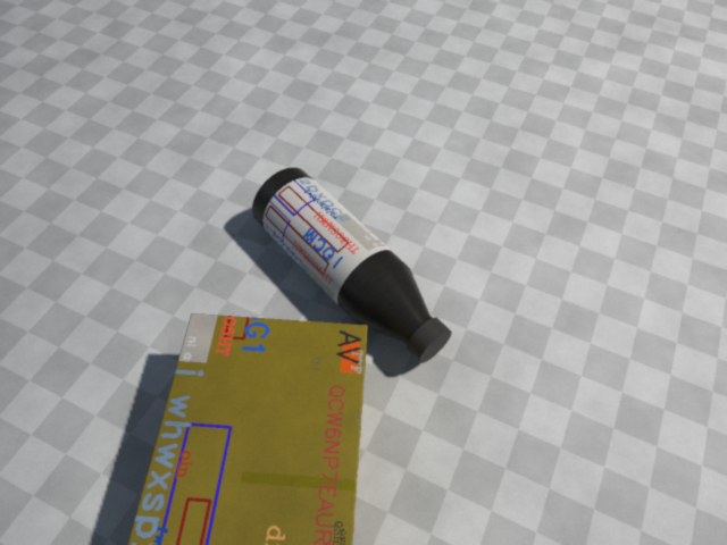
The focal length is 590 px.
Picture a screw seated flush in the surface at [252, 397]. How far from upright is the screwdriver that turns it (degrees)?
0°
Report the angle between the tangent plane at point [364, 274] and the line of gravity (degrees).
68°
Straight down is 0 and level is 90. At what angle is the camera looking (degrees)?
35°
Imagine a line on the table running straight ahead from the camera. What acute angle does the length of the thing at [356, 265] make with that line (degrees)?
42°
